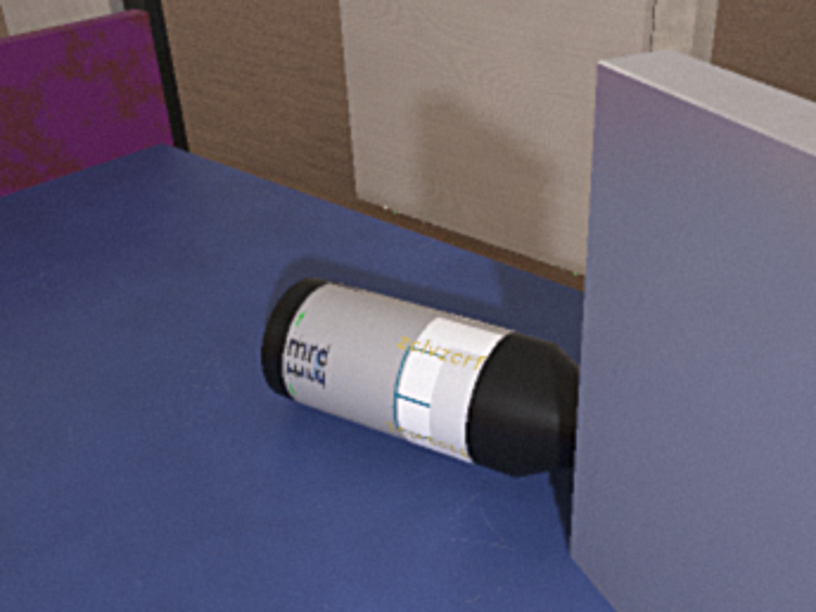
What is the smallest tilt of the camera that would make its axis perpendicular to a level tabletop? 60°
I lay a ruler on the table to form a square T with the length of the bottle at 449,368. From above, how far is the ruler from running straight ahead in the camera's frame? 33°
